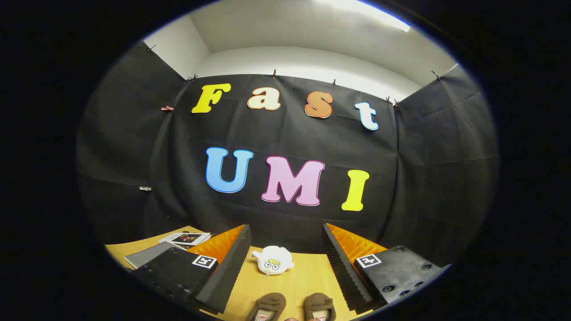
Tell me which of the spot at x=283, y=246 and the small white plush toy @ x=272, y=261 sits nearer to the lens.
the small white plush toy @ x=272, y=261

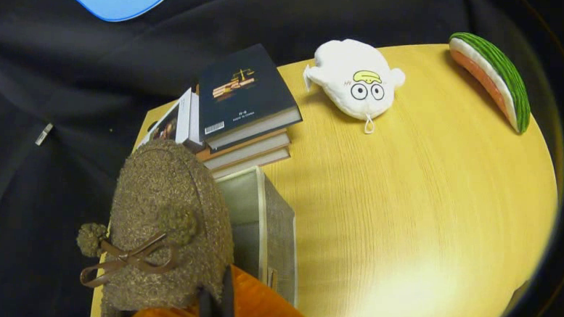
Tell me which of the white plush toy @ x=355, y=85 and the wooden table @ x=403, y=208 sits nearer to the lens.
the wooden table

